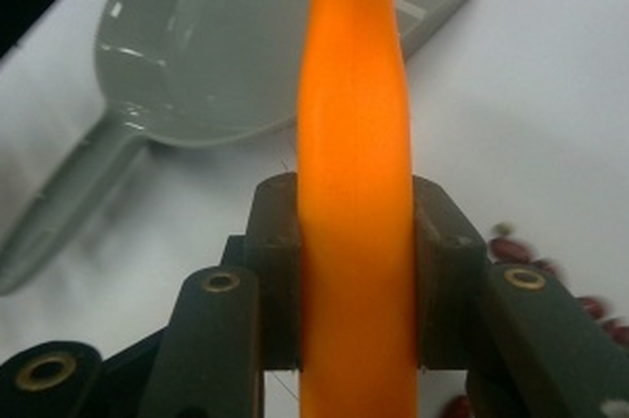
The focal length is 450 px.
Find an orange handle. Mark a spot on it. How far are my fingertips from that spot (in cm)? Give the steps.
Where the fingertips would meet: pixel (347, 250), depth ≈ 11.2 cm
Orange handle: pixel (353, 138), depth ≈ 7.1 cm
Ahead = object depth - fingertip depth = 7.1 - 11.2 = -4.1 cm
Right of the fingertips ≈ -0.2 cm
Down from the fingertips ≈ -2.1 cm
Total distance = sqrt(ahead^2 + right^2 + down^2) = sqrt((-4.1)^2 + (-0.2)^2 + (-2.1)^2) = 4.6 cm
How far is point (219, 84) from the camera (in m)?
0.238
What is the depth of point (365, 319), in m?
0.070
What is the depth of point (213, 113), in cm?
23.4
